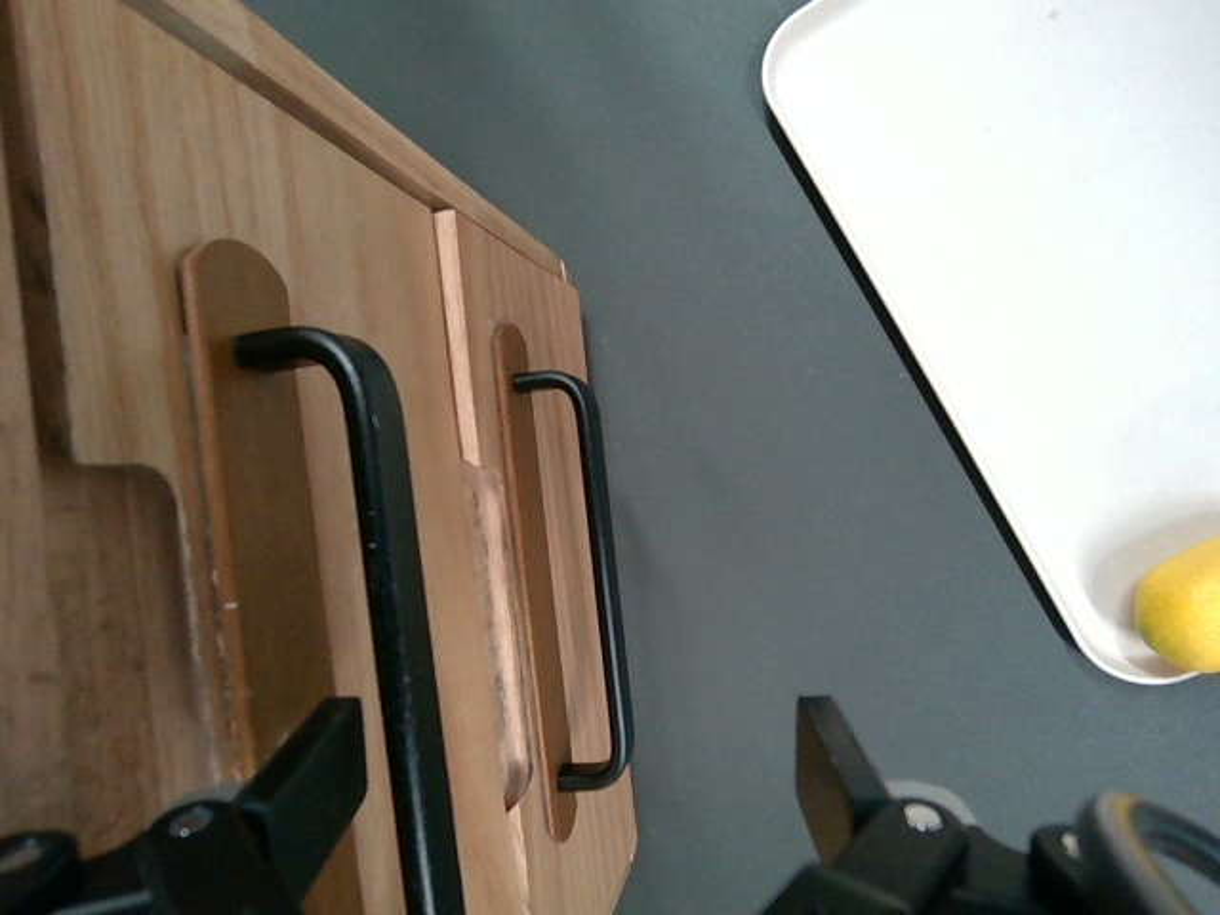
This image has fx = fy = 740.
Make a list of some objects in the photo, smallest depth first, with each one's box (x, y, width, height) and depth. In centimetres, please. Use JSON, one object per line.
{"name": "wooden cabinet", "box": [0, 0, 635, 915], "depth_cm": 13.6}
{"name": "white tray", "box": [762, 0, 458, 684], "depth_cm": 36.4}

